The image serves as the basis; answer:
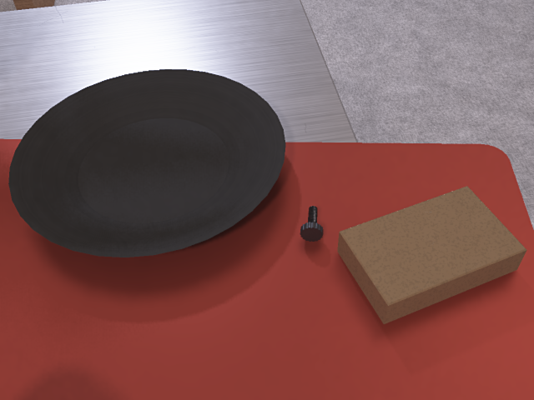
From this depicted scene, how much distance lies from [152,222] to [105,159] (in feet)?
0.24

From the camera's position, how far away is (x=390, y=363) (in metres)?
0.30

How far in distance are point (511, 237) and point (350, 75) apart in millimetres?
1599

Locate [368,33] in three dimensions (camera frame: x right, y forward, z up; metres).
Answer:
(0.366, 2.029, 0.600)

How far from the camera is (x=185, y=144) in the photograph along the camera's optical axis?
41.9cm

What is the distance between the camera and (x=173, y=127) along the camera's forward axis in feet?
1.42

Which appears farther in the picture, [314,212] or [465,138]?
[465,138]

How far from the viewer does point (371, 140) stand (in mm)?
1641

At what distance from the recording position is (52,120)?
420mm

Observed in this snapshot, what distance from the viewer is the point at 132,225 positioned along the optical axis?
0.37 m

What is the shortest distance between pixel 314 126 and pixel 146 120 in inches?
5.16

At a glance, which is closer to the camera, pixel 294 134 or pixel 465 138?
pixel 294 134

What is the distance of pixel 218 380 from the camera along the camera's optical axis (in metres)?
0.30

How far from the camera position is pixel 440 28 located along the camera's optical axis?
2035 millimetres

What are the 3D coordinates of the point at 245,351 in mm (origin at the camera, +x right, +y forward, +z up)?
(-12, 308, -83)

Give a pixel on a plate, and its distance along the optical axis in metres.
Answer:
(147, 162), 0.407 metres

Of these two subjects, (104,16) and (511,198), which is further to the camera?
(104,16)

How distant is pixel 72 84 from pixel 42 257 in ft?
0.62
